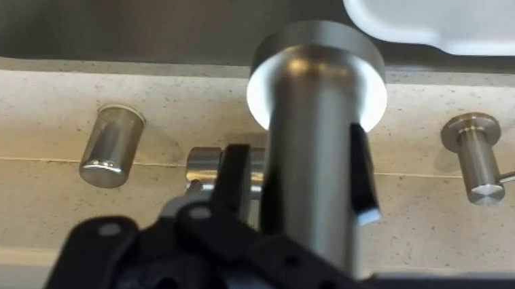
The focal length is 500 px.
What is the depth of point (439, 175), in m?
0.51
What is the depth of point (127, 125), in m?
0.46
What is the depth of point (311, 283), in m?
0.09
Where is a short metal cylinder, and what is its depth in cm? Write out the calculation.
Position in the image: (119, 125)
Edges: (98, 187), (125, 105)
Apparent span = √((125 − 98)² + (187 − 105)²) = 86 px
Actual span ≈ 7.7 cm
Depth = focal length × actual span ÷ apparent span = 500 × 7.7 ÷ 86 = 44.8 cm
